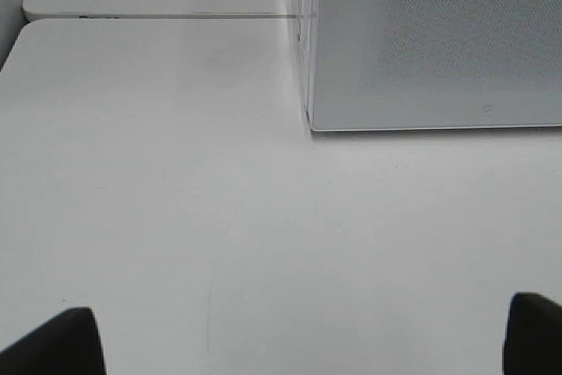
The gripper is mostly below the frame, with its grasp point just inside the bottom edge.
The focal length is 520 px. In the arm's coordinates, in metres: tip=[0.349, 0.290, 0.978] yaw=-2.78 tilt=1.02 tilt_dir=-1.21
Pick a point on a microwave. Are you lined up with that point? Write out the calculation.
Microwave: at (476, 63)
Going straight down, the gripper lands: below the image
Offset right in the image ~ 0.161 m
Offset up in the image ~ 0.366 m
Image right, in the arm's axes = (cos(yaw), sin(yaw)) = (cos(-2.78), sin(-2.78)) = (-0.935, -0.354)
Image up, in the arm's axes = (-sin(yaw), cos(yaw)) = (0.354, -0.935)
Move = offset right * image right + offset up * image up = 0.161 * (-0.935, -0.354) + 0.366 * (0.354, -0.935) = (-0.021, -0.399) m
Target = tip + move = (0.349, 0.290) + (-0.021, -0.399) = (0.328, -0.109) m
Distance to move = sqrt((-0.021)**2 + (-0.399)**2) = 0.400 m
Lined up (within 0.02 m)? 0.400 >= 0.02, so no
